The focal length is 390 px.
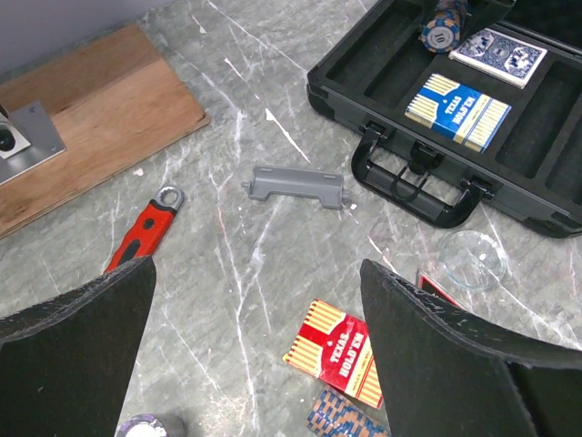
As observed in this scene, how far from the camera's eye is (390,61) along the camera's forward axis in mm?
478

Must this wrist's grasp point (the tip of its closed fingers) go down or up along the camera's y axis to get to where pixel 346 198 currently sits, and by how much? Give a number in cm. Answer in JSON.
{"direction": "up", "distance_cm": 4.2}

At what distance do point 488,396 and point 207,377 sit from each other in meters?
0.35

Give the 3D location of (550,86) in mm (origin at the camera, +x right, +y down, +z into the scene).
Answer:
(305, -155, 474)

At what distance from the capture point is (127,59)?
53.5cm

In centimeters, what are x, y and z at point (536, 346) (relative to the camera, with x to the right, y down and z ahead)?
(4.6, 2.4, 7.5)

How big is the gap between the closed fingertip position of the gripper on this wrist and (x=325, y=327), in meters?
0.24

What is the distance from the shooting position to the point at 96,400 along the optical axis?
0.325 ft

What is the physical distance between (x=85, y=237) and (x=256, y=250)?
0.20 metres

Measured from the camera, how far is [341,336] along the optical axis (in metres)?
0.36

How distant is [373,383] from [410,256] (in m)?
0.14

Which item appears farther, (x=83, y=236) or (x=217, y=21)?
(x=217, y=21)

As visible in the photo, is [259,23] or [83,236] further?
[259,23]

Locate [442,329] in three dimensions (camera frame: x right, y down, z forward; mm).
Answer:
(32, 23, 84)

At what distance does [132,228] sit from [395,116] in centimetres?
31.0

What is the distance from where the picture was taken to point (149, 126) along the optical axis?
19.05 inches

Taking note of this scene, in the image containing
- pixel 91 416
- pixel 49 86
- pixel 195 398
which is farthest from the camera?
pixel 49 86

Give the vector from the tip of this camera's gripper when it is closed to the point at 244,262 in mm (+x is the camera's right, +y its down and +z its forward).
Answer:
(-37, 29, 269)

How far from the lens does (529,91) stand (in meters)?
0.45

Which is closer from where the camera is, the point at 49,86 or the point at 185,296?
the point at 185,296

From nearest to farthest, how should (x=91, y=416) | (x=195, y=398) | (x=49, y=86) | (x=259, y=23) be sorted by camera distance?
1. (x=91, y=416)
2. (x=195, y=398)
3. (x=49, y=86)
4. (x=259, y=23)

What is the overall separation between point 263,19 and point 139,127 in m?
0.26

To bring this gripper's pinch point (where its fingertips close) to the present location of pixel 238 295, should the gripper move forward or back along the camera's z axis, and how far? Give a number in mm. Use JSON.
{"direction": "forward", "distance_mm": 253}

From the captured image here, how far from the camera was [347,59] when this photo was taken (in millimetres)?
492

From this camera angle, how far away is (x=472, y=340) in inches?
3.01

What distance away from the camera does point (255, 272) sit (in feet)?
1.36

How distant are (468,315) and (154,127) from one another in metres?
0.47
